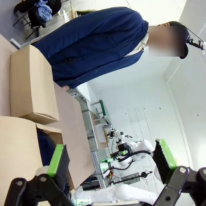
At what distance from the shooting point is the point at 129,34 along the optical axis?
66.6cm

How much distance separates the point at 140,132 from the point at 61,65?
9.195 ft

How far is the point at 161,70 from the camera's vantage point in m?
3.472

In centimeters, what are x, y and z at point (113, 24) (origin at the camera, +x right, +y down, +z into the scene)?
(4.8, -34.8, 62.9)

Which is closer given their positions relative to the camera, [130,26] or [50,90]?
[50,90]

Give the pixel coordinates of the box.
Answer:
(2, 147)

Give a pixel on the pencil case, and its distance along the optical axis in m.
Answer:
(46, 147), 0.428 m

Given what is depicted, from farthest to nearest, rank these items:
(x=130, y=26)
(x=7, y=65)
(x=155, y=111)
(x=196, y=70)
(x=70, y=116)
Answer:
(x=155, y=111) → (x=196, y=70) → (x=70, y=116) → (x=130, y=26) → (x=7, y=65)

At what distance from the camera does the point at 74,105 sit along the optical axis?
43.91 inches

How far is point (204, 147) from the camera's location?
2.349m

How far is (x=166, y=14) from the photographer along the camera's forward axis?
228.7cm

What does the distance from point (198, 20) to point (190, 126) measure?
2033mm

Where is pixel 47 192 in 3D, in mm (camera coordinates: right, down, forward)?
(-33, 53, 78)

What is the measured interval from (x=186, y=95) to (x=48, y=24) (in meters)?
2.897

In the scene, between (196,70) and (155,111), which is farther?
(155,111)

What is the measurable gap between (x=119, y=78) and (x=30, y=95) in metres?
3.224

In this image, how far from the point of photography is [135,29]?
65.8cm

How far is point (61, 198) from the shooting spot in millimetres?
73

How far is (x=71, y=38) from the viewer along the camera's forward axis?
2.108 feet
